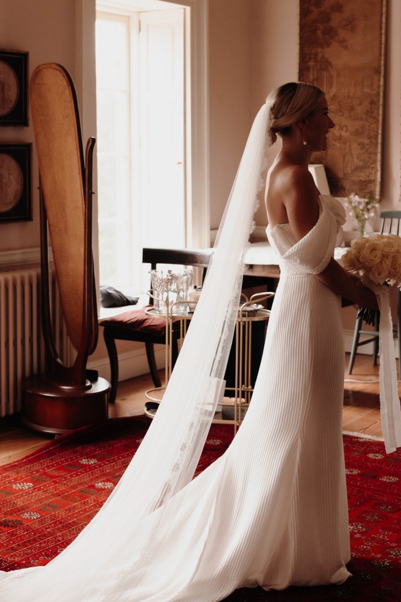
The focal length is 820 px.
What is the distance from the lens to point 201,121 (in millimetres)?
6252

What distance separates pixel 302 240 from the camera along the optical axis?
2685 millimetres

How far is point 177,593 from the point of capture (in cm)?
260

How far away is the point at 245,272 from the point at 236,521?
297cm

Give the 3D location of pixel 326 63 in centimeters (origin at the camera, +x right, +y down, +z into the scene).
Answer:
(99, -187, 645)

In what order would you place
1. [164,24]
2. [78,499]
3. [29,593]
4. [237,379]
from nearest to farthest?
[29,593], [78,499], [237,379], [164,24]

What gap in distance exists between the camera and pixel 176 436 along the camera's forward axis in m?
2.67

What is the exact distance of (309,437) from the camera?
2.76 meters

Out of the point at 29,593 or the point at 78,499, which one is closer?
the point at 29,593

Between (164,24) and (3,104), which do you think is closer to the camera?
(3,104)

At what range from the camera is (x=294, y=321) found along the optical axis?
9.18 feet

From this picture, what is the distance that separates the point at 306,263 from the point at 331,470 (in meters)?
0.71

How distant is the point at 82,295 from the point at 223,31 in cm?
296

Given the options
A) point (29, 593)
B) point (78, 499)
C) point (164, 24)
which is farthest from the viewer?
point (164, 24)

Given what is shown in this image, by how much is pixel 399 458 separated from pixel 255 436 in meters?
1.69

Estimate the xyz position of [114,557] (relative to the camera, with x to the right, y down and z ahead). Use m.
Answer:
(-0.27, 0.81, 2.60)

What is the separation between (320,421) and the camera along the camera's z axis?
2.77 meters

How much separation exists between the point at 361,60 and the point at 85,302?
10.6 ft

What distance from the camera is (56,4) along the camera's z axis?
491 centimetres

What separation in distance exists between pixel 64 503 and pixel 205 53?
3.82 m

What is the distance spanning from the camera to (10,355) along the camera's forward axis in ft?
15.2

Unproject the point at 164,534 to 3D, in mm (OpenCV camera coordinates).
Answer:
(-120, 772, 2720)

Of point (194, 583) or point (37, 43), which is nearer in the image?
point (194, 583)
